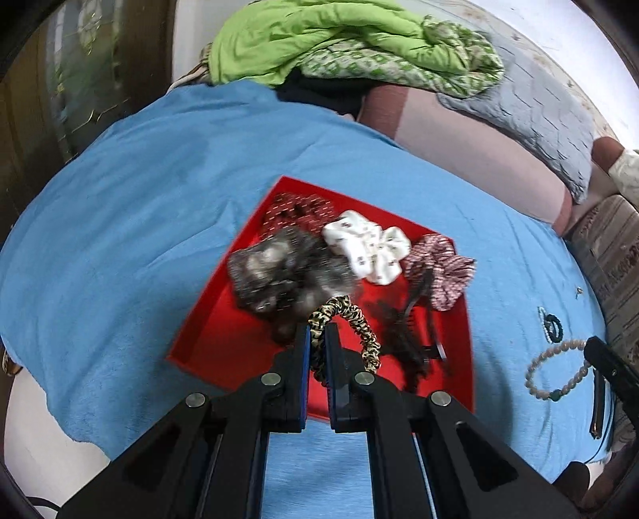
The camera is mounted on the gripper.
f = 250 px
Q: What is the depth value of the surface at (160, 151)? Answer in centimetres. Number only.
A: 30.2
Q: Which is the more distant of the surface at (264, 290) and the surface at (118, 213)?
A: surface at (118, 213)
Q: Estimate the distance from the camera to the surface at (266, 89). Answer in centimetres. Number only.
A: 49.3
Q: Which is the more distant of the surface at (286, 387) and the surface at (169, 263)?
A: surface at (169, 263)
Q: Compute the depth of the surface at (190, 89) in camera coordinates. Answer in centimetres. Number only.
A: 46.3
